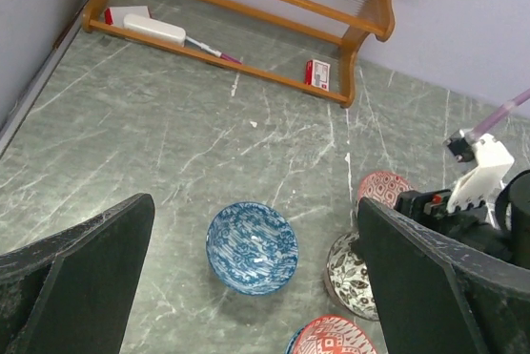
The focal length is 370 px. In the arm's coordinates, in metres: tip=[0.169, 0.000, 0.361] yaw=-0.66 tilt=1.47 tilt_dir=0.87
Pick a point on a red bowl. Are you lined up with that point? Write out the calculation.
Red bowl: pixel (340, 351)
Where the gripper would land if lowered vertically: (162, 333)
Offset right in the picture ≈ 0.209 m
Offset up in the picture ≈ -0.014 m
Picture right, in the arm's axes = (cos(yaw), sin(yaw)) = (cos(-0.66), sin(-0.66)) = (0.790, -0.613)
Picture up, in the arm's axes = (-sin(yaw), cos(yaw)) = (0.613, 0.790)
Move = offset right × picture right + offset up × picture up = 0.209 × (0.790, -0.613) + (-0.014) × (0.613, 0.790) = (0.157, -0.139) m
Target = tip + move = (0.169, 0.000) + (0.157, -0.139) = (0.326, -0.139) m
Length of the move = √(0.157² + (-0.139)²) = 0.210 m
Lined up (within 0.02 m)? 0.210 ≥ 0.02, so no
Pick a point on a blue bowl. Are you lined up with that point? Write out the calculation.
Blue bowl: pixel (252, 246)
Where the gripper would land if lowered vertically: (162, 333)
Offset right in the picture ≈ 0.102 m
Offset up in the picture ≈ 0.113 m
Picture right, in the arm's axes = (cos(yaw), sin(yaw)) = (cos(-0.66), sin(-0.66)) = (0.790, -0.613)
Picture up, in the arm's axes = (-sin(yaw), cos(yaw)) = (0.613, 0.790)
Move = offset right × picture right + offset up × picture up = 0.102 × (0.790, -0.613) + 0.113 × (0.613, 0.790) = (0.150, 0.027) m
Target = tip + move = (0.169, 0.000) + (0.150, 0.027) = (0.319, 0.027) m
Length of the move = √(0.150² + 0.027²) = 0.152 m
Lined up (within 0.02 m)? 0.152 ≥ 0.02, so no
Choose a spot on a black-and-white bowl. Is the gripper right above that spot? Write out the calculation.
Black-and-white bowl: pixel (354, 273)
Where the gripper would land if lowered vertically: (162, 333)
Offset right in the picture ≈ 0.258 m
Offset up in the picture ≈ 0.092 m
Picture right, in the arm's axes = (cos(yaw), sin(yaw)) = (cos(-0.66), sin(-0.66)) = (0.790, -0.613)
Picture up, in the arm's axes = (-sin(yaw), cos(yaw)) = (0.613, 0.790)
Move = offset right × picture right + offset up × picture up = 0.258 × (0.790, -0.613) + 0.092 × (0.613, 0.790) = (0.260, -0.085) m
Target = tip + move = (0.169, 0.000) + (0.260, -0.085) = (0.429, -0.085) m
Length of the move = √(0.260² + (-0.085)²) = 0.274 m
Lined up (within 0.02 m)? 0.274 ≥ 0.02, so no
